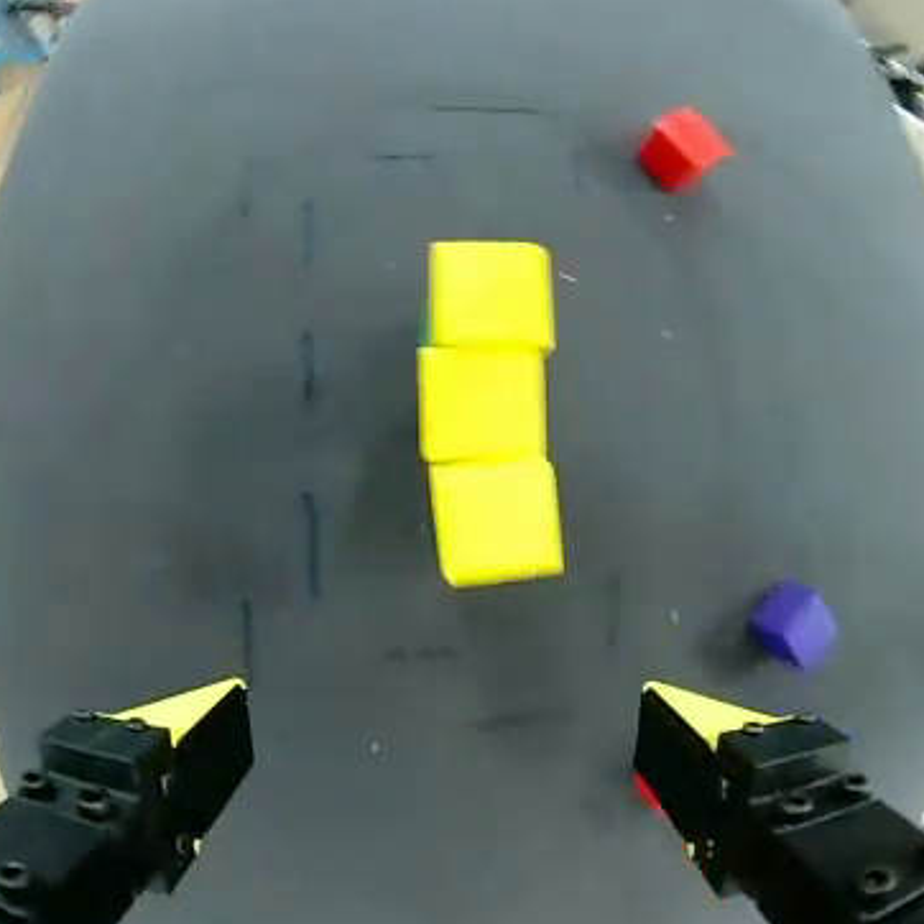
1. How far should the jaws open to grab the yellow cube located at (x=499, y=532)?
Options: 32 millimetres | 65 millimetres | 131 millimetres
32 millimetres
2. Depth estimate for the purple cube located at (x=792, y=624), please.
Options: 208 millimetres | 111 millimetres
208 millimetres
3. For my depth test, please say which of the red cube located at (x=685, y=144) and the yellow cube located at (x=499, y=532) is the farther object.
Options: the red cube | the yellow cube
the red cube
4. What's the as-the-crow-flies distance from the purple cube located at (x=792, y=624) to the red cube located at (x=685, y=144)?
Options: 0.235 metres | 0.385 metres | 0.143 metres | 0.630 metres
0.235 metres
